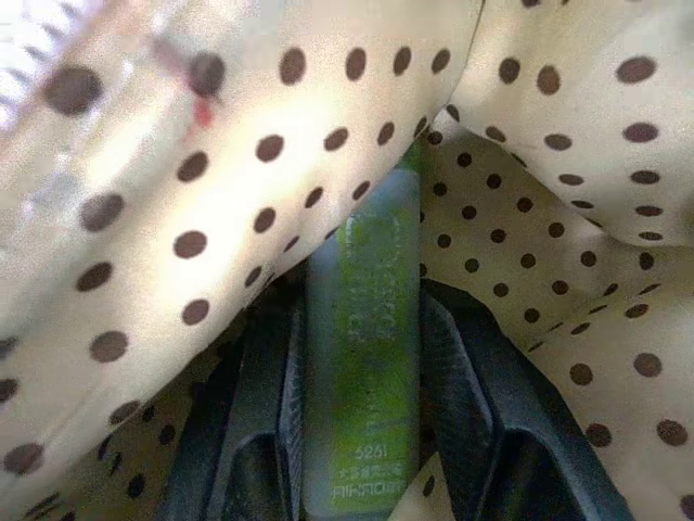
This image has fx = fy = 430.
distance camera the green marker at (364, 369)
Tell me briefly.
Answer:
Close to 3.4 inches.
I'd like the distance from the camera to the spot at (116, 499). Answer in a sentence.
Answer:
I'd say 3.1 inches.
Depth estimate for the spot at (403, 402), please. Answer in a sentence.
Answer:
Its depth is about 3.4 inches.
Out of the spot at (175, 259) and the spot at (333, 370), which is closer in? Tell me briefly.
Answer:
The spot at (175, 259).
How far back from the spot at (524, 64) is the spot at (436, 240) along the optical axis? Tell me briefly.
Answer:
Roughly 1.4 inches.
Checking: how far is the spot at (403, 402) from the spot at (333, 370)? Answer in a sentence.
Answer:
It comes to 0.6 inches.
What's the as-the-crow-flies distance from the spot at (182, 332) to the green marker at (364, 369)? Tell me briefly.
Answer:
Estimated: 1.5 inches.
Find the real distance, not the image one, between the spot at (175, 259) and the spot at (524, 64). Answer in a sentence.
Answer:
The distance is about 2.4 inches.
